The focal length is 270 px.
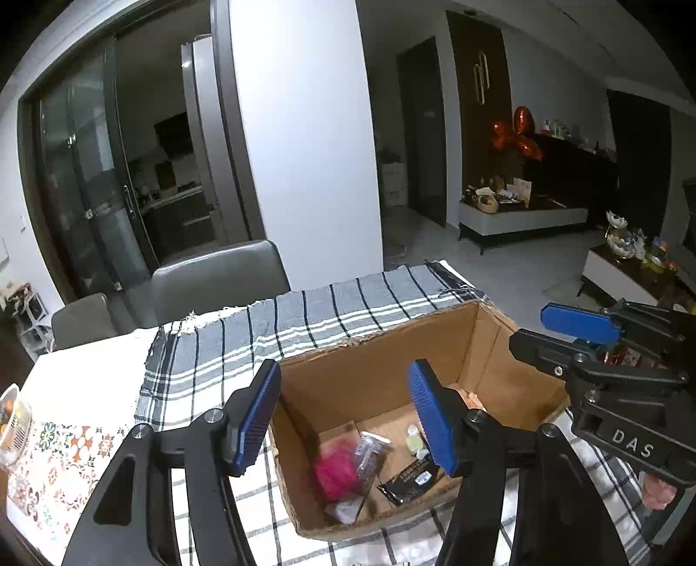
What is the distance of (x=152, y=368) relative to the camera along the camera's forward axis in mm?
427

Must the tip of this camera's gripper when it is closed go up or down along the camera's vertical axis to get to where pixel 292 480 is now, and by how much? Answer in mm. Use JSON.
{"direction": "down", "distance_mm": 94}

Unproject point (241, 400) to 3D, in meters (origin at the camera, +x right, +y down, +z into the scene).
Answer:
(-0.037, 0.038, 0.087)

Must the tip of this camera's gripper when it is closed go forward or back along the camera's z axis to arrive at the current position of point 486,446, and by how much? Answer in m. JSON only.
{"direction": "back", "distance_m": 0.068}

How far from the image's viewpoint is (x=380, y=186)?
3246 mm

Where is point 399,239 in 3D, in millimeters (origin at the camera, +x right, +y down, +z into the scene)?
(527, -556, 2534)

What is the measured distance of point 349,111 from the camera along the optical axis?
1.02 m

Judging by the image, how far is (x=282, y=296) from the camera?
0.59 meters

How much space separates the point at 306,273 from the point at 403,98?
9.000 ft

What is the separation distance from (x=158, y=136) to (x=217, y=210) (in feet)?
7.72

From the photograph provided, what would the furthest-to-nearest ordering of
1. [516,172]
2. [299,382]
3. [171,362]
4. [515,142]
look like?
[516,172] > [515,142] > [171,362] > [299,382]

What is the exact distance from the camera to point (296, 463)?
19.4 cm

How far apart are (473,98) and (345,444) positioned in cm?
259.6

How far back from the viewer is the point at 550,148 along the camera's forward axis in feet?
6.13

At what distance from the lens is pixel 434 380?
0.10m

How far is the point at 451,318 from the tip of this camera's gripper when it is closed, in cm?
16.8

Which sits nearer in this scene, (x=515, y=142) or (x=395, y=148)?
(x=515, y=142)

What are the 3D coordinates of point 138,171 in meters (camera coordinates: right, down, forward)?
(-2.728, -1.647, 2.467)

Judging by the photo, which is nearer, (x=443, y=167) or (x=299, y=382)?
(x=299, y=382)

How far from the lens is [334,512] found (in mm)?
213

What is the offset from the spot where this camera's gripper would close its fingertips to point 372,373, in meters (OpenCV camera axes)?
(0.028, 0.043, 0.133)

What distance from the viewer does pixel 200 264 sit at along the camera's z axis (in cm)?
58.8

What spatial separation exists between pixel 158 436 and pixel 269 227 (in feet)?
4.23

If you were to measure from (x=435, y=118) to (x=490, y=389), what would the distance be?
9.212ft

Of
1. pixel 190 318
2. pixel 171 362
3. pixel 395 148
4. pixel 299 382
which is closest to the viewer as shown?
pixel 299 382

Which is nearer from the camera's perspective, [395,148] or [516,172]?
[516,172]

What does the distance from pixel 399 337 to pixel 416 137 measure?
321.8 cm
